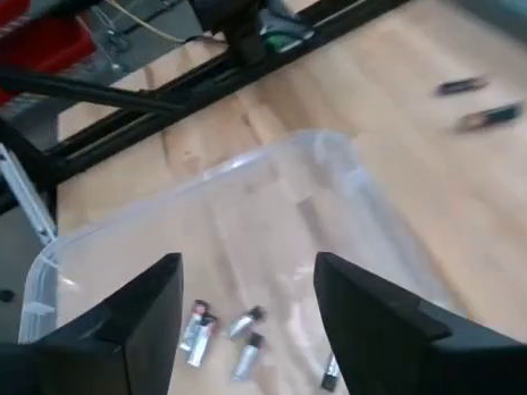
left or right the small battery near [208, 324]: Left
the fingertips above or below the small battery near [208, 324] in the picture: Above
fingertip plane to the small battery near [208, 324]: 20.9 centimetres
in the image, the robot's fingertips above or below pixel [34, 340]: Above
